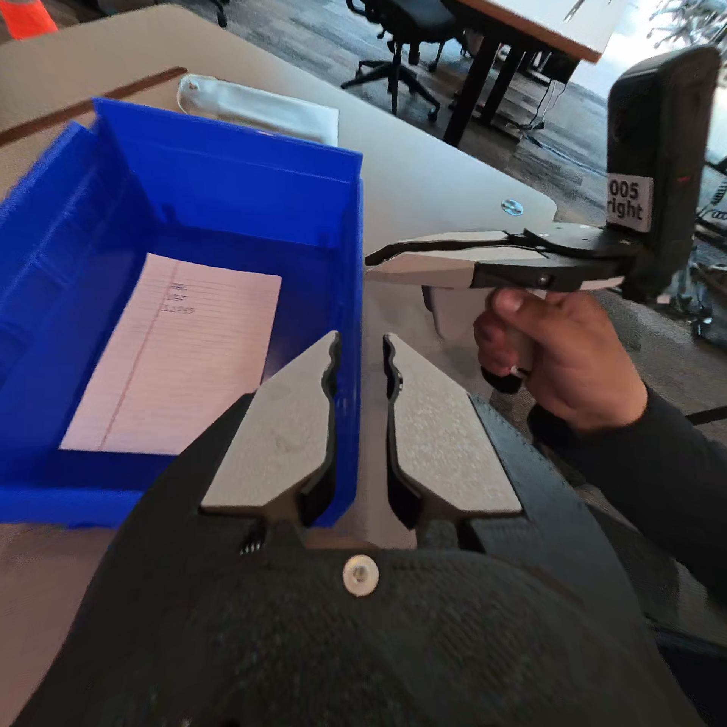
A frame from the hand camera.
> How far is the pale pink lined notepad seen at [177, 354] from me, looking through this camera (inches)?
10.4 in, roughly.
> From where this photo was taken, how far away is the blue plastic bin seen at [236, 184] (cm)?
Approximately 28.6 cm.
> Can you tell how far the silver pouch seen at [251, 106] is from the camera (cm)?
That's 42.6 cm.
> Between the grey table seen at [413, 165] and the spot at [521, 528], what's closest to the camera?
It's the spot at [521, 528].
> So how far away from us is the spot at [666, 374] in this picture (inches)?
Depth: 56.4 in.
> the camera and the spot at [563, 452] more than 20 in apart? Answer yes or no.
no
